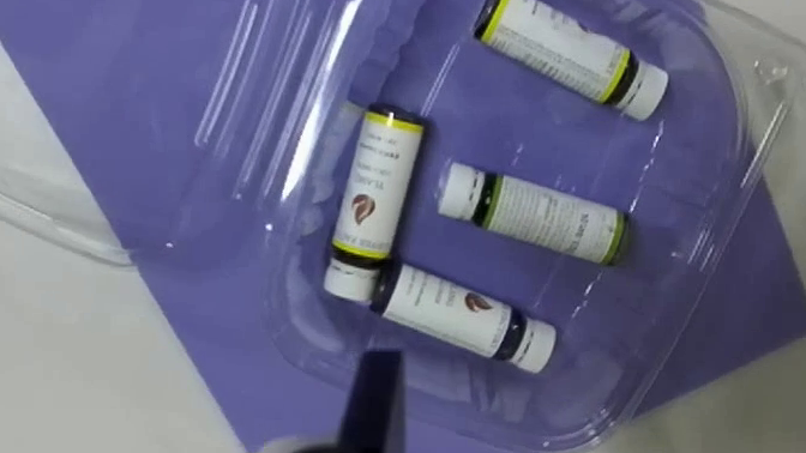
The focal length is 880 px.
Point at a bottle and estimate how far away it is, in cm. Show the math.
Location: (457, 314)
Opposite edges: (377, 283), (552, 353)
Span in the image = √((552 - 377)² + (353 - 283)²) = 188 px
Real span ≈ 8.0 cm
Distance from the camera = focal length · real span / span in the image = 880 · 8.0 / 188 = 37.4 cm
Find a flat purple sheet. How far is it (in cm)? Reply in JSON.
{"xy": [752, 297], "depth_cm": 40.1}
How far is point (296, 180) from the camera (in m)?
0.370
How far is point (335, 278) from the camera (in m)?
0.361
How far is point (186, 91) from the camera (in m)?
0.359
